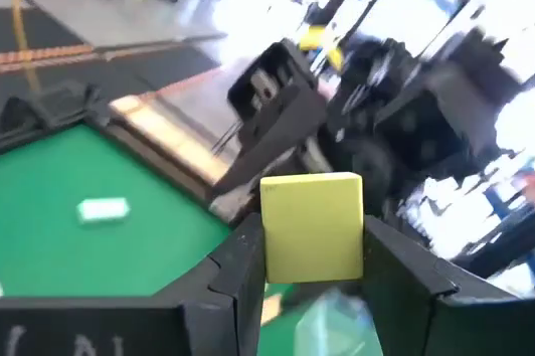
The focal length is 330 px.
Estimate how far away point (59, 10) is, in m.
2.562
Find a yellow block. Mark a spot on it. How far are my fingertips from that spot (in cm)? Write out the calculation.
Where the fingertips would meet: pixel (309, 235), depth: about 11.0 cm
Yellow block: pixel (311, 203), depth: about 9.8 cm
Ahead = object depth - fingertip depth = 9.8 - 11.0 = -1.2 cm
Right of the fingertips: about 0.0 cm
Down from the fingertips: about -1.1 cm
Straight-line distance = sqrt(ahead^2 + right^2 + down^2) = sqrt((-1.2)^2 + 0.0^2 + (-1.1)^2) = 1.6 cm
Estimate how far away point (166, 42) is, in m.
3.327
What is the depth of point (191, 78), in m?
3.100
